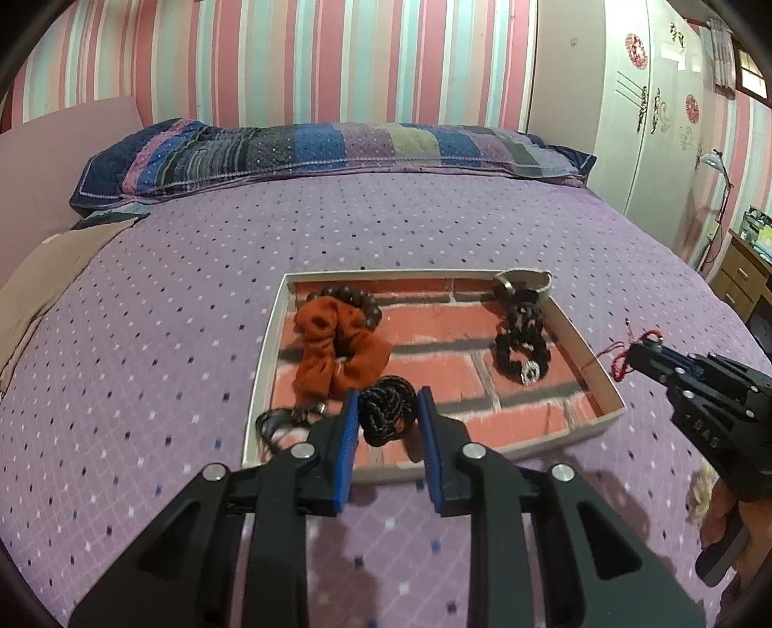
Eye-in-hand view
**width of the orange scrunchie (centimeters)? Return JSON.**
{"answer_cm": 7.8}

**Depth reading at the tray (centimeters)? Return JSON.**
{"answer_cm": 34.4}

